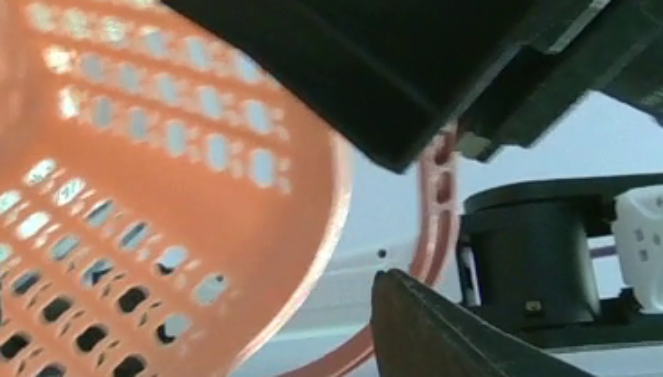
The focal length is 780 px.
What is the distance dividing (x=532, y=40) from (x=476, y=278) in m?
0.30

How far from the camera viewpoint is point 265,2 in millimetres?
190

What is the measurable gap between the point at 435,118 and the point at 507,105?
0.69 inches

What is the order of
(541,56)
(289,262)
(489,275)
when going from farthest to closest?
(489,275) > (289,262) > (541,56)

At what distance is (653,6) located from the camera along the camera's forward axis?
0.17m

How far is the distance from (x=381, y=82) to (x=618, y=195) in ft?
0.96

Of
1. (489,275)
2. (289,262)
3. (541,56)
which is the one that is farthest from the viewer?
(489,275)

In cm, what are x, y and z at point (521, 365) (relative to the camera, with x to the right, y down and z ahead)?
(2.3, 2.2, 10.0)

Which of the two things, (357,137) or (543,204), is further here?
(543,204)

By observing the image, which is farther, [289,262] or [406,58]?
[289,262]

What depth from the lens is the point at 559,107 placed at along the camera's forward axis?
19.0 centimetres

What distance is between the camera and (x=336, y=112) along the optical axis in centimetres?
20.3

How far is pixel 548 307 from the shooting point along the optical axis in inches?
16.96

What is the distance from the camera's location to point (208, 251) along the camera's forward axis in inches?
12.19

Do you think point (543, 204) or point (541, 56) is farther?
point (543, 204)

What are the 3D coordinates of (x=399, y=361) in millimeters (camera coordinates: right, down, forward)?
(11, 29, 133)

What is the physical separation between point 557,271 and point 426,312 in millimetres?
334

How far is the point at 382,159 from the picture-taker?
20.3 centimetres

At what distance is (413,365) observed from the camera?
0.12 meters

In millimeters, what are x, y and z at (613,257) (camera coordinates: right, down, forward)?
(156, 39, 470)

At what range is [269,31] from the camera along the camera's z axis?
196mm

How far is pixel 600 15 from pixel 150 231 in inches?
8.10

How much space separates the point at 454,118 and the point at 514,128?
16mm
